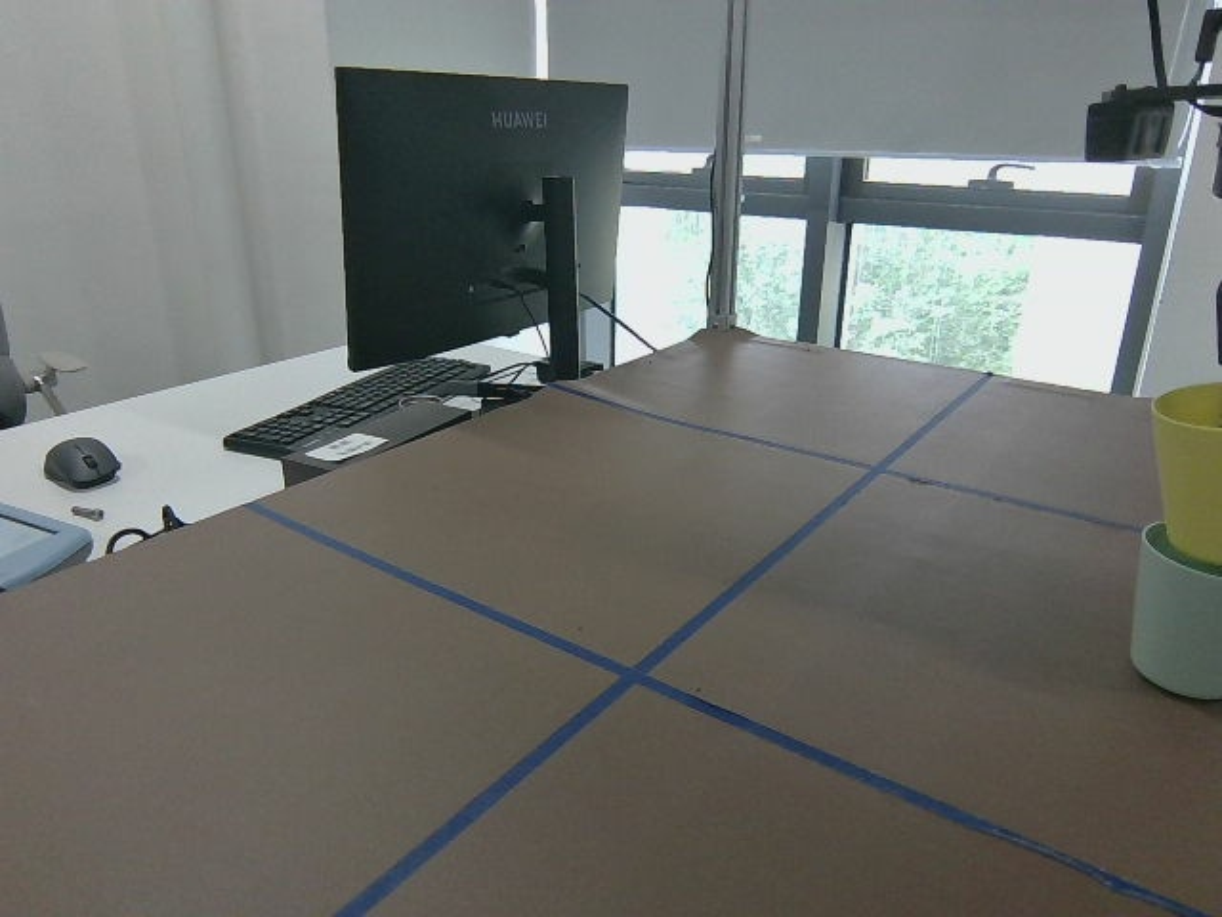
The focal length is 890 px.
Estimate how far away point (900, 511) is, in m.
0.741
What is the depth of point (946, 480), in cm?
80.2
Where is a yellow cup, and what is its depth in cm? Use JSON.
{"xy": [1186, 411], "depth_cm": 51.6}
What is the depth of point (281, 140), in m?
2.260
